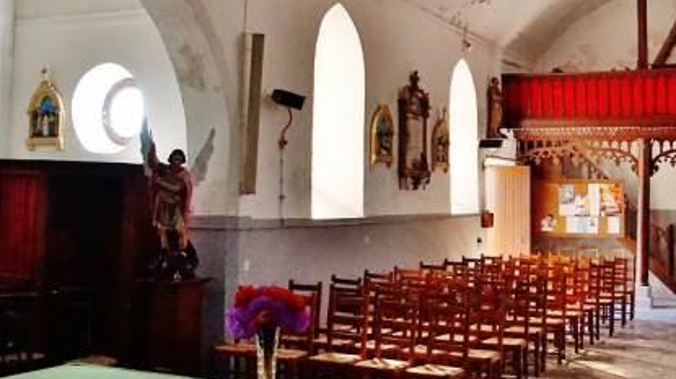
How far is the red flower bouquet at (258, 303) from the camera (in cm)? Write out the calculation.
Opposite edges: (225, 314), (308, 307)
True size ≈ 36.5 cm
Size in pixels = sqrt((308 - 225)^2 + (314 - 307)^2) = 83 px
Focal length ≈ 900 px
Distance from the camera = focal length * true size / size in pixels = 900 * 36.5 / 83 = 395.8 cm
